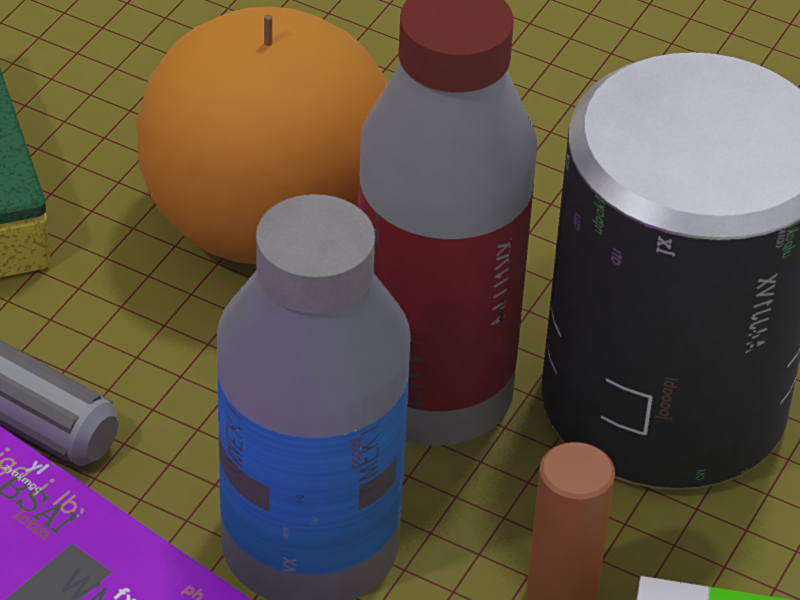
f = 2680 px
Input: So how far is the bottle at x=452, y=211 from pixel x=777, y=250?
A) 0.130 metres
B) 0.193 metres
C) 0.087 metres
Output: C)
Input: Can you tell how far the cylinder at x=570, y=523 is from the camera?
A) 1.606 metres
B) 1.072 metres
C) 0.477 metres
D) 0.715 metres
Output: D)
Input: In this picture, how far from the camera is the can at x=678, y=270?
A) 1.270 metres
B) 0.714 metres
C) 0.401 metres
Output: B)
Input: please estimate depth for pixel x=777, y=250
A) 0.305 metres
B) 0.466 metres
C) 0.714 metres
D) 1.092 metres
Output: C)
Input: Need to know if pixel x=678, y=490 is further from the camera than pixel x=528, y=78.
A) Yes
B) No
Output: B)
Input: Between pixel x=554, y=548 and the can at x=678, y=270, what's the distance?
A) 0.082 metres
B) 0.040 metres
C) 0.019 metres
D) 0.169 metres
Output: A)
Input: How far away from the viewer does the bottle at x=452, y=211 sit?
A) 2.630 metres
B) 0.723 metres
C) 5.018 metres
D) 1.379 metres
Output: B)
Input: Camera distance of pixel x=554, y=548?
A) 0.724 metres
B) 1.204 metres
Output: A)
